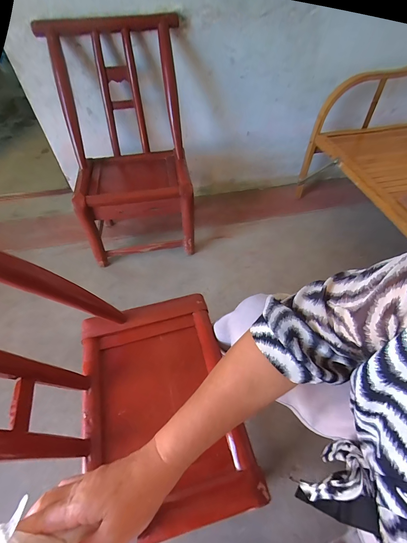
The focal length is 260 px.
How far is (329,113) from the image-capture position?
3.782ft

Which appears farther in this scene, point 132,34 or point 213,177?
point 213,177

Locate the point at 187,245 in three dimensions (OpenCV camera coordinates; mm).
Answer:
(-60, -100, 1003)

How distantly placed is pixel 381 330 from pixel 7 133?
2292 millimetres

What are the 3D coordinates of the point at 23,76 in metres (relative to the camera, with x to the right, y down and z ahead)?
(-0.553, -0.597, 0.807)

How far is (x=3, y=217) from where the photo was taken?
121.8 centimetres

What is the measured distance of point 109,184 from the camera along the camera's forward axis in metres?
0.94

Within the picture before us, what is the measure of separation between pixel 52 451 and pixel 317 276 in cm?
98.8

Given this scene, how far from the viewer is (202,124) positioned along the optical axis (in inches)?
43.22

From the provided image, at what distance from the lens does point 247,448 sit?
40.8 cm

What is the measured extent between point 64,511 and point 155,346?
0.29 metres

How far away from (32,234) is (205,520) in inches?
49.23

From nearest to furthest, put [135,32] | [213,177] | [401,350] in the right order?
[401,350] < [135,32] < [213,177]

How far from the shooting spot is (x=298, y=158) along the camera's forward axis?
1.19 meters

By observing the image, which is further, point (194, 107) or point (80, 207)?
point (194, 107)

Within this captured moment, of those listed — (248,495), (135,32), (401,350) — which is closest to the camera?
(401,350)

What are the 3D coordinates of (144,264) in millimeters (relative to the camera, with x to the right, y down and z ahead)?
(-227, -25, 1008)

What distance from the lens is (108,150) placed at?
3.306 ft

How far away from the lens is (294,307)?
0.29m

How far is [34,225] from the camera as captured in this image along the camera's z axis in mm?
1201

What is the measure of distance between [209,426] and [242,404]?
40 millimetres

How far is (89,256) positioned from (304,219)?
36.18 inches

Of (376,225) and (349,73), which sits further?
(376,225)
